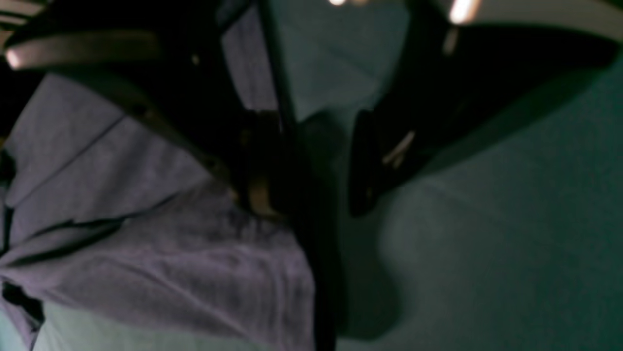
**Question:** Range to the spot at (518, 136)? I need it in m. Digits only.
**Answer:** 0.102

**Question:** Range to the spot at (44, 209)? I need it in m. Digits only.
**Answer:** 0.281

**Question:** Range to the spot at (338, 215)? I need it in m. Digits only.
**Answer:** 0.135

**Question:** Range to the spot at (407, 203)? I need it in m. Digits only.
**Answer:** 0.119

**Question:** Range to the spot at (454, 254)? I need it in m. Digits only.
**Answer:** 0.112

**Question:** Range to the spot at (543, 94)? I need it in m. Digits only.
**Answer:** 0.098

